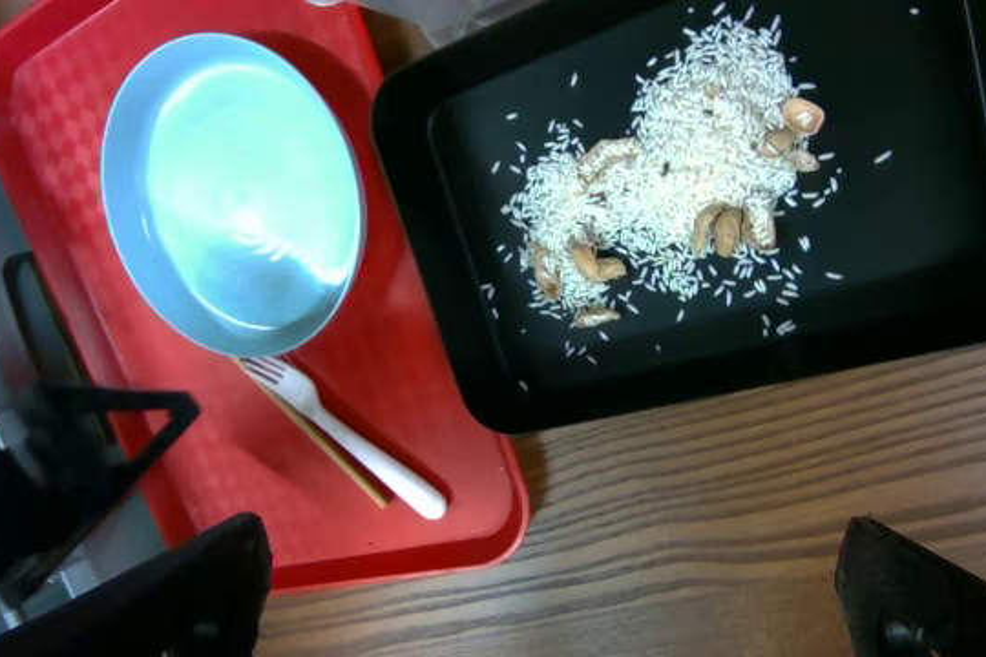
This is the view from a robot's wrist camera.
- Compute the distance along the gripper's forward axis from the finger tips to the chopstick at (300, 420). No need to be exact. Tell me briefly.
- Close to 250 mm.
- Along the gripper's pointing direction, would the fork at (272, 373) lie beyond a 100 mm advance? Reply YES or NO.
- YES
- Fingertips to the black tray at (950, 230), what's the distance? No need to be exact. Tell me briefly.
- 253 mm from the fingertips.
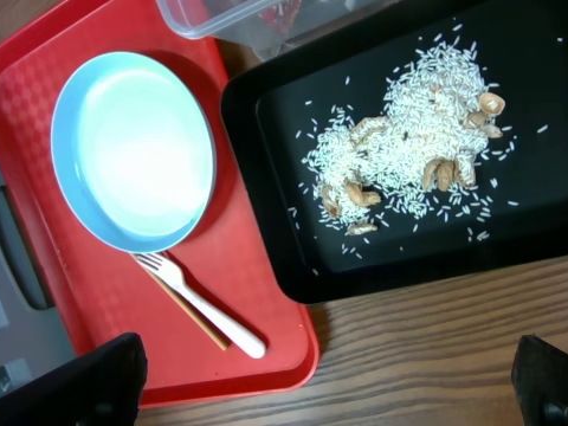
- Compute the distance along the gripper's forward axis from the finger tips to the chopstick at (181, 302). No need to be exact. Tell me briefly.
- Close to 240 mm.
- Along the gripper's pointing direction, would the fork at (152, 260) lie beyond a 400 mm advance? Reply YES or NO.
- NO
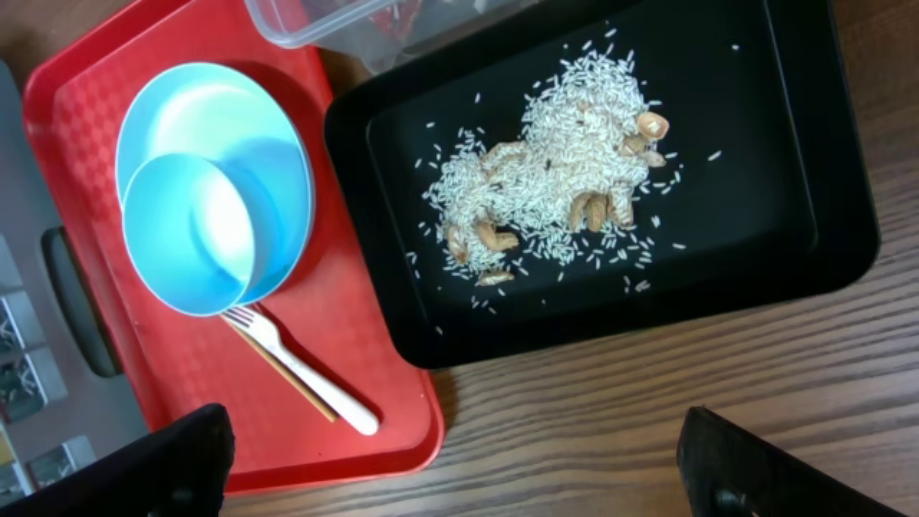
- Compute the distance along the gripper's forward axis from the finger tips to the black tray at (767, 210). No need to be exact. Tell me briefly.
- Close to 182 mm.
- Along the gripper's pointing direction, would the fork at (260, 328) lie beyond a 600 mm advance? Reply YES or NO.
- NO
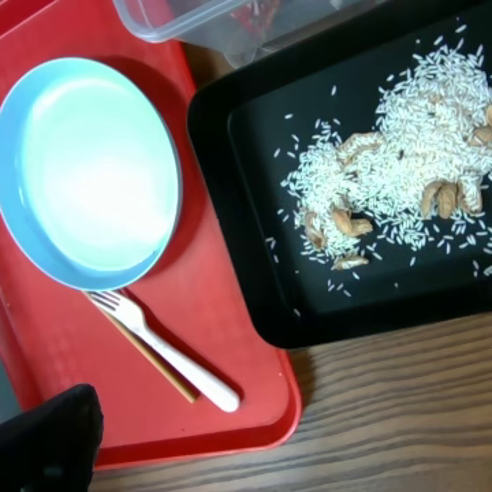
- Compute the distance along the gripper's forward axis from the finger tips to the chopstick at (178, 384). No need to be exact. Tell me briefly.
- Close to 224 mm.
- Along the gripper's pointing direction, would the fork at (108, 299) lie beyond a 410 mm advance? Reply YES or NO.
- NO
